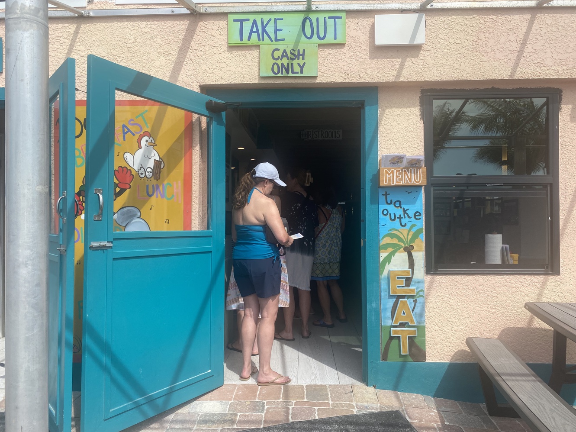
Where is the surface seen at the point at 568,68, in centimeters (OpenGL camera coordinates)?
(213, 112, -309)

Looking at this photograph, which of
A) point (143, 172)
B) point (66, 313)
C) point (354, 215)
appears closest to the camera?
point (66, 313)

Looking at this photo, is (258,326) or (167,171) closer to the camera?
(167,171)

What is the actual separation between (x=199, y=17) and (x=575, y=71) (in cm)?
293

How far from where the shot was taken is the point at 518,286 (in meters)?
3.17

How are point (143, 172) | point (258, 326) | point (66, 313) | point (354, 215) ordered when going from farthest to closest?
1. point (354, 215)
2. point (258, 326)
3. point (143, 172)
4. point (66, 313)

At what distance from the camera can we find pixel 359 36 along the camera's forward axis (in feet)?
10.4

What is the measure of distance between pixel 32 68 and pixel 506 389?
286cm

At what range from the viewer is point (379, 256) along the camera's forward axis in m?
3.21

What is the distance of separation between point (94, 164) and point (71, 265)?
0.61 m

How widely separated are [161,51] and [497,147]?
2.80 meters

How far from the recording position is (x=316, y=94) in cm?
328

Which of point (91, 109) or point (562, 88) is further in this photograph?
point (562, 88)

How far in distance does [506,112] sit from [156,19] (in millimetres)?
2894

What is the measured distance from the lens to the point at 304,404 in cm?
297

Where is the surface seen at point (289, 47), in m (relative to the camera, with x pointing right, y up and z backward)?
(0.01, 1.31, -3.19)

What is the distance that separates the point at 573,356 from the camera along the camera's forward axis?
3.14 m

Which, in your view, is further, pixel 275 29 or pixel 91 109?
pixel 275 29

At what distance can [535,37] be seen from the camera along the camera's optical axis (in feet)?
10.2

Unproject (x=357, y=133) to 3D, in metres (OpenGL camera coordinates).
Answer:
(1.20, 1.43, -7.08)

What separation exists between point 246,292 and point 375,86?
76.1 inches

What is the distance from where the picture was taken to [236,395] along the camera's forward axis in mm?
3121

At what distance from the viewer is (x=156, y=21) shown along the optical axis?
3.22 m
